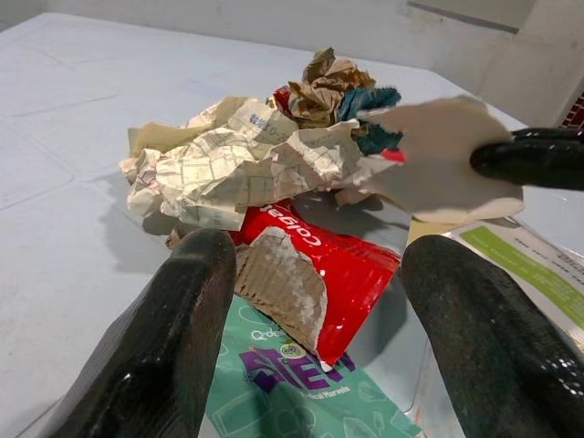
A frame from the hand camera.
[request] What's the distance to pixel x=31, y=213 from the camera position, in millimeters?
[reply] It's roughly 202 millimeters from the lens.
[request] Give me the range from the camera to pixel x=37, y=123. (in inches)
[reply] It's about 11.2 inches away.
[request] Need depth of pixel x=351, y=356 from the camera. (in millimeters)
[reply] Somewhere near 163 millimeters.
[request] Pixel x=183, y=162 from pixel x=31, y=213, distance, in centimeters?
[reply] Straight line: 8.9 centimeters.
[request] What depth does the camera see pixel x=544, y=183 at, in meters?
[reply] The depth is 0.200 meters.
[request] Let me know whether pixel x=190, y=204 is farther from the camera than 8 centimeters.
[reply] Yes.
